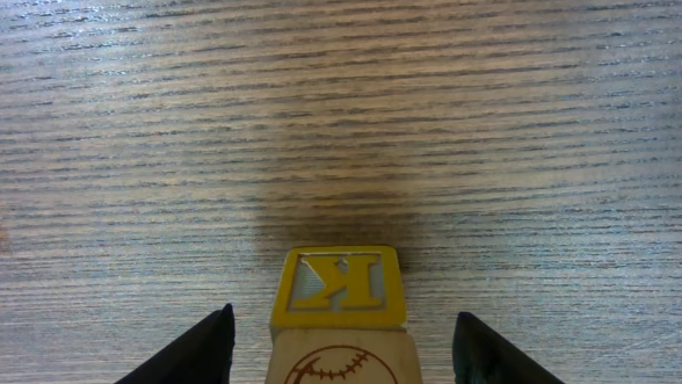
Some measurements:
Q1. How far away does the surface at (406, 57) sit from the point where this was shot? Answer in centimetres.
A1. 8.5 centimetres

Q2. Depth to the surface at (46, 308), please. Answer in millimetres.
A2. 120 millimetres

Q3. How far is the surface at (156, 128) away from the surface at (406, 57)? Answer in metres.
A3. 0.063 metres

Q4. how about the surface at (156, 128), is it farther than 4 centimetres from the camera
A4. yes

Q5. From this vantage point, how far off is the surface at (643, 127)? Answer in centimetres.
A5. 9.0 centimetres

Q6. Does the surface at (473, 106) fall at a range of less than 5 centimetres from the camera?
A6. no

